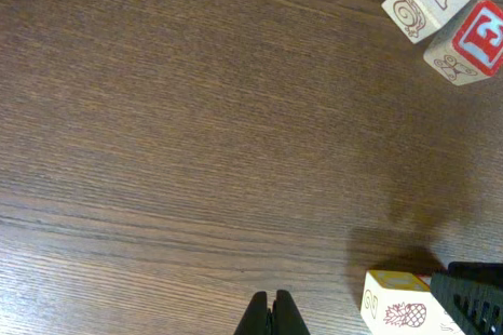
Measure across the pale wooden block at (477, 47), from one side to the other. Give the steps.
Actual span ≈ 3.5 cm
Edge pixels: (449, 23), (499, 66)
Span in the image = √((499 - 449)² + (66 - 23)²) = 66 px
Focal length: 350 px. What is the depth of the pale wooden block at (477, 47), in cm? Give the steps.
Depth = focal length · actual span / span in the image = 350 · 3.5 / 66 = 18.6 cm
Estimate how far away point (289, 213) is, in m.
0.217
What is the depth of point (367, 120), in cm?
21.2
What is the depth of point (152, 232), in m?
0.213
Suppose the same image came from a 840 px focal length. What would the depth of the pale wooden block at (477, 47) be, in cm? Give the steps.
Depth = focal length · actual span / span in the image = 840 · 3.5 / 66 = 44.5 cm
